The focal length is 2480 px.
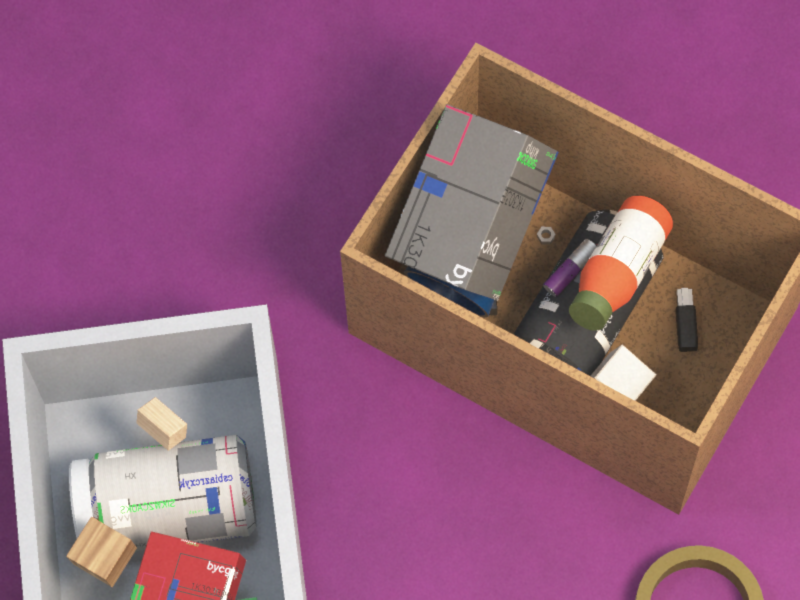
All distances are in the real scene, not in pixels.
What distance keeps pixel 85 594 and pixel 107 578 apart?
0.099 metres

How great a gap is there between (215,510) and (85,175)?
0.340 m

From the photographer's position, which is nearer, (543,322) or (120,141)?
(543,322)

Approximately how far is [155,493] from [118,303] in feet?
0.677

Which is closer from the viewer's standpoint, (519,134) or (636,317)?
(519,134)

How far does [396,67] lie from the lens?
2.077 metres

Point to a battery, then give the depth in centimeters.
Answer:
[569, 268], 191.7 centimeters

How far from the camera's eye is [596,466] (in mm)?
1937

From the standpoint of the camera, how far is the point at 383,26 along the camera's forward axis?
6.860 feet

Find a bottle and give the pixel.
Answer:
(620, 261)

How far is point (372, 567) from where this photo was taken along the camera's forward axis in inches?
75.53

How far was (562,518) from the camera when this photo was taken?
6.333ft

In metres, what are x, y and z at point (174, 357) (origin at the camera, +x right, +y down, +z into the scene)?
(-0.174, 0.044, 1.912)

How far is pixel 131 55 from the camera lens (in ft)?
6.841

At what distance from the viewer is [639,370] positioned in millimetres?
1898

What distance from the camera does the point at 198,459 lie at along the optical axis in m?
1.871

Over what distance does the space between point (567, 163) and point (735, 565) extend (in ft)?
1.130

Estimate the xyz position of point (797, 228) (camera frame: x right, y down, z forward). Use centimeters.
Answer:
(29.6, -5.3, 184.9)
